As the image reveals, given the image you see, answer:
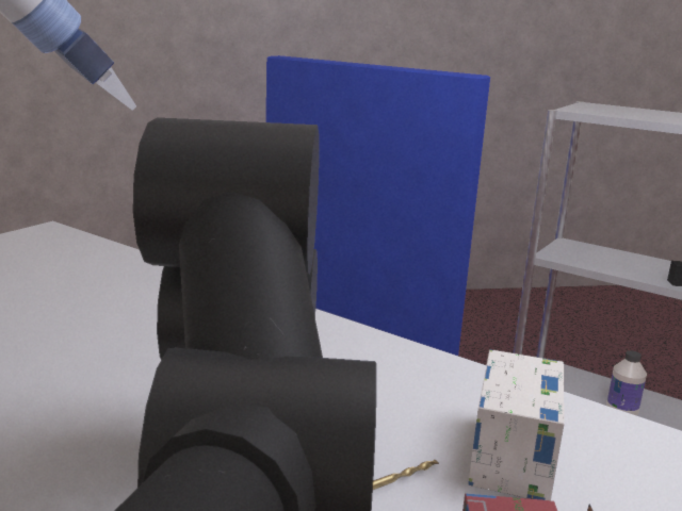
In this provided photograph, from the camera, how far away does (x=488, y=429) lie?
2.031 feet

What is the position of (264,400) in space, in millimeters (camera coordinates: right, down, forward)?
(-39, 75, 377)

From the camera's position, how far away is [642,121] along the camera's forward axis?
1.413 metres

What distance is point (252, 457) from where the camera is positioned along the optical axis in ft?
1.115

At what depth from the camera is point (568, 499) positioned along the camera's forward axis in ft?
2.073

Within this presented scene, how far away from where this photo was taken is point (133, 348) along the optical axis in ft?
2.769

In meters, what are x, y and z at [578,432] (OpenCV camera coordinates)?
(0.232, 0.174, 0.731)

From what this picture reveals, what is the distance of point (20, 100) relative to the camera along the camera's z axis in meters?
2.543

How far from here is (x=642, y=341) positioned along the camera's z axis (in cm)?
275.4

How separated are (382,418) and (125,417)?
0.253 meters

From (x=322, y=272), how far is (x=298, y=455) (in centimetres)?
152.4

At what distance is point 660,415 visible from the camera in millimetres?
1619

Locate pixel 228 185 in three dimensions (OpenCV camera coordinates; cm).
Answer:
(-7.5, -4.6, 48.2)

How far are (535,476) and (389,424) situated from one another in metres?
0.156

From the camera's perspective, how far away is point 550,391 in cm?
64.8

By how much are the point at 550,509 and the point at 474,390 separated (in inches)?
11.71

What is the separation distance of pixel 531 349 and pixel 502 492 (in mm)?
2077
